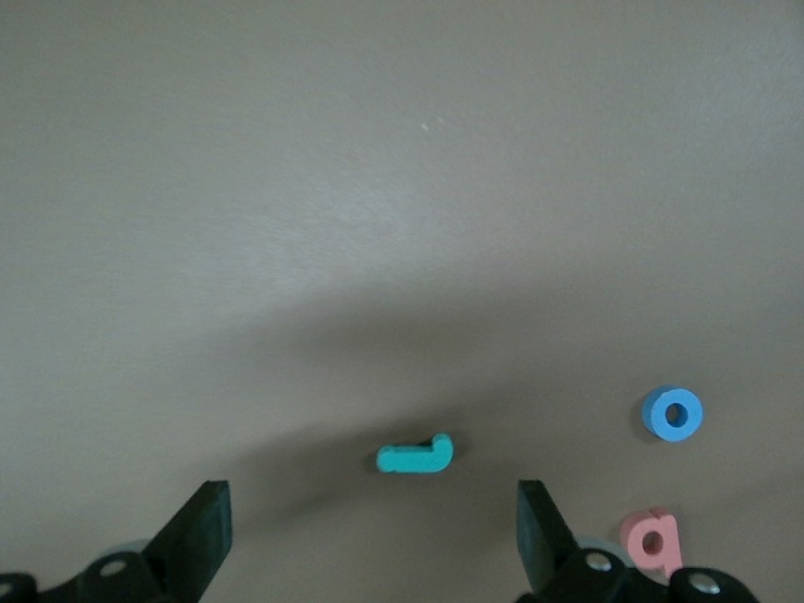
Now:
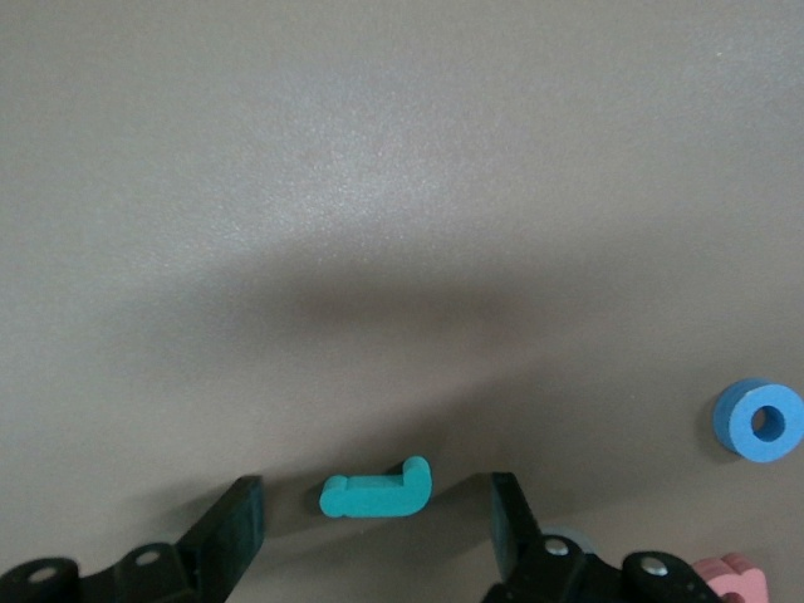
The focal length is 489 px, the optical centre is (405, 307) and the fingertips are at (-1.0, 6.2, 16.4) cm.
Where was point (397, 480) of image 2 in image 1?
[429, 448]
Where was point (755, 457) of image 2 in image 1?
[670, 439]
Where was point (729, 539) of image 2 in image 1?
[653, 497]
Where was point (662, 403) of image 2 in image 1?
[607, 401]
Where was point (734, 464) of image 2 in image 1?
[656, 443]
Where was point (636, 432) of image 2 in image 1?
[590, 421]
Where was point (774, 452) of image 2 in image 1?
[682, 435]
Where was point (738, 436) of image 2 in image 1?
[657, 424]
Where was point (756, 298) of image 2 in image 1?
[669, 331]
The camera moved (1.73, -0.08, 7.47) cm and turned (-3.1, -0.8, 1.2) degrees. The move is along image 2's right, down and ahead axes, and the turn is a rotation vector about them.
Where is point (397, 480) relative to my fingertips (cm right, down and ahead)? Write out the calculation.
Match in image 1: (429, 448)
Lens distortion: small
Without the rotation = (429, 448) rotated by (3.1, 0.8, -1.2) degrees = (438, 419)
Disparity in y = 419 - 480 = -61 px
Pixels from centre = 419 - 307 = 112 px
Depth = (focal length * move down - pixels from centre * move ahead) / disparity = (489 * (-0.08) - 112 * 7.47) / (-61) = (-39.12 - 836.64) / (-61) = -875.76 / (-61) = 14.4 cm
Right of the camera = (x - centre x) * depth / focal length = (397 - 405) * 14.4 / 489 = -0.2 cm
Down from the camera = (y - centre y) * depth / focal length = (480 - 307) * 14.4 / 489 = 5.1 cm
Offset = (right, down, depth) - fingertips = (-0.2, 5.1, 14.4) - (-1.0, 6.2, 16.4) = (0.8, -1.1, -2.0) cm
Between the fingers? maybe
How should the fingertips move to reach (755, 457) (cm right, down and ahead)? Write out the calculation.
Match in image 1: (670, 439)
Lens distortion: small
Without the rotation = (670, 439) rotated by (3.1, 0.8, -1.2) degrees = (678, 406)
Disparity in x = 678 - 755 = -77 px
Pixels from centre = 678 - 405 = 273 px
Depth = (focal length * move right - pixels from centre * move ahead) / disparity = (489 * 1.73 - 273 * 7.47) / (-77) = (845.97 - 2039.31) / (-77) = -1193.34 / (-77) = 15.5 cm
Right of the camera ~ 11.2 cm
Down from the camera ~ 4.9 cm
Offset = (right, down, depth) - fingertips = (11.2, 4.9, 15.5) - (-1.0, 6.2, 16.4) = (12.2, -1.3, -0.9) cm
Between the fingers? no
